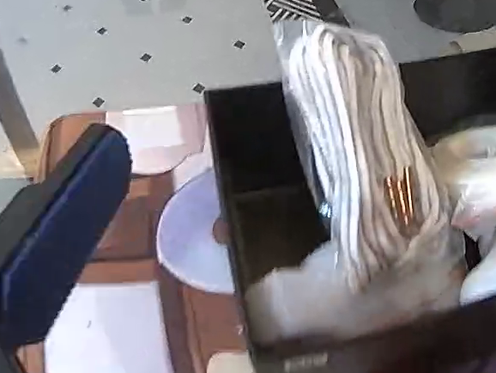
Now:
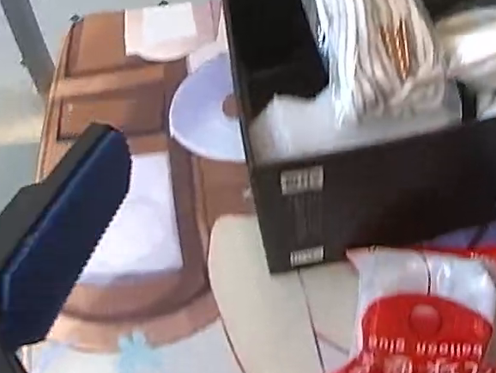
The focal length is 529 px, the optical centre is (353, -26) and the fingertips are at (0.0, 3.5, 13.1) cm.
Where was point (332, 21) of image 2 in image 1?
[333, 184]
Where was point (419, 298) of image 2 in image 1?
out of view
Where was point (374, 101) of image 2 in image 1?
[378, 269]
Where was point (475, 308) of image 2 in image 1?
out of view
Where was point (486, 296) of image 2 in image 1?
out of view
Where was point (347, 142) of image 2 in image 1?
[350, 314]
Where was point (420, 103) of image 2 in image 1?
[424, 257]
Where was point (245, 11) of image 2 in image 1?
[233, 142]
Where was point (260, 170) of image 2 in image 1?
[260, 347]
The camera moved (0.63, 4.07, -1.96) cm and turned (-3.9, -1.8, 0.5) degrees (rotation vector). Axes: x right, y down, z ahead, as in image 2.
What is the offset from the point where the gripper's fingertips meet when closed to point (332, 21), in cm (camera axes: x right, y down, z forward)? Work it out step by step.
Same point in image 1: (333, 184)
Lens distortion: too large to triangulate
Estimated depth ~ 18.3 cm
Right of the camera = (x - centre x) * depth / focal length = (332 - 353) * 18.3 / 529 = -0.7 cm
Down from the camera = (y - centre y) * depth / focal length = (21 - (-26)) * 18.3 / 529 = 1.6 cm
Offset = (right, down, depth) - fingertips = (-0.7, 1.6, 18.3) - (0.0, 3.5, 13.1) = (-0.7, -1.9, 5.2) cm
Would closing now pinch that exact spot? no
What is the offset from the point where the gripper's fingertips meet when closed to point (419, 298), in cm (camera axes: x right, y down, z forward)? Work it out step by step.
Same point in image 1: out of view, so can't triangulate
Estimated depth ~ 15.4 cm
Right of the camera ~ 2.2 cm
Down from the camera ~ 11.0 cm
Offset = (right, down, depth) - fingertips = (2.2, 11.0, 15.4) - (0.0, 3.5, 13.1) = (2.2, 7.5, 2.3) cm
Would closing now pinch that exact spot? no
